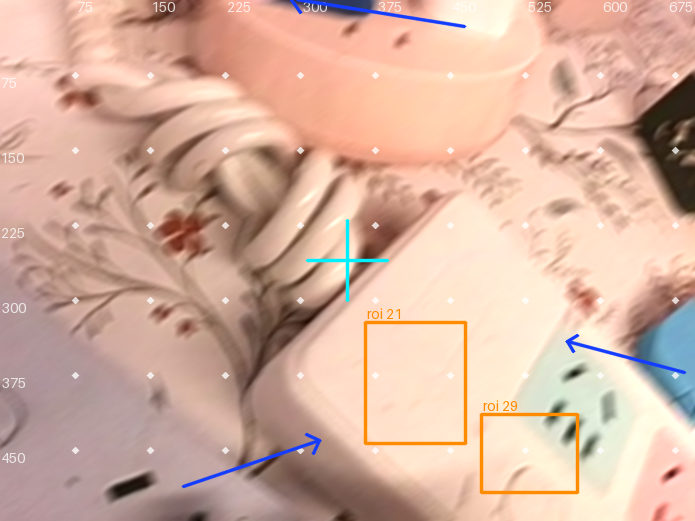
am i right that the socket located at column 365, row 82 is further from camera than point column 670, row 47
no
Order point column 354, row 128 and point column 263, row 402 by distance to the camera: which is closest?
point column 263, row 402
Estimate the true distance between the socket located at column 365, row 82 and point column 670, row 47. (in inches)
13.1
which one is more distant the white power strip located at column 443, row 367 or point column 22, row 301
white power strip located at column 443, row 367
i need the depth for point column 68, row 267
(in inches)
5.6
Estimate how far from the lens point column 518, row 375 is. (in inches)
5.8
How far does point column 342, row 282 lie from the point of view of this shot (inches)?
5.8
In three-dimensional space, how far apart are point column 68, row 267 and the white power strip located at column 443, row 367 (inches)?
3.4
